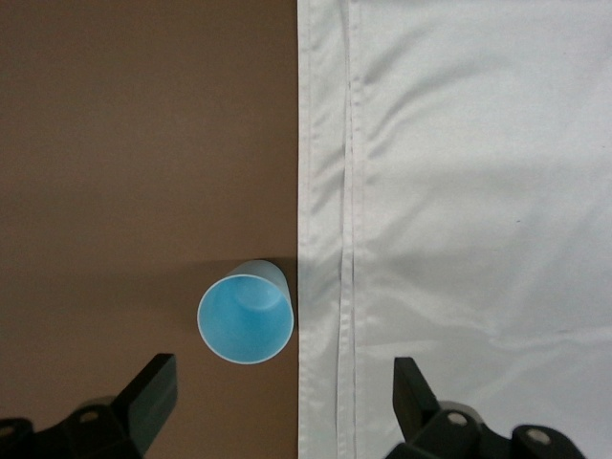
> What's the camera's distance to the blue cup located at column 246, row 318?
A. 786 mm B. 364 mm
B
> Please compute the straight-line distance between the blue cup located at column 246, row 318 and the spot at column 497, row 76.
A. 328 mm B. 712 mm C. 483 mm
A
> Say the depth of the spot at column 338, row 18.
A. 199 mm B. 74 mm C. 325 mm D. 122 mm
C
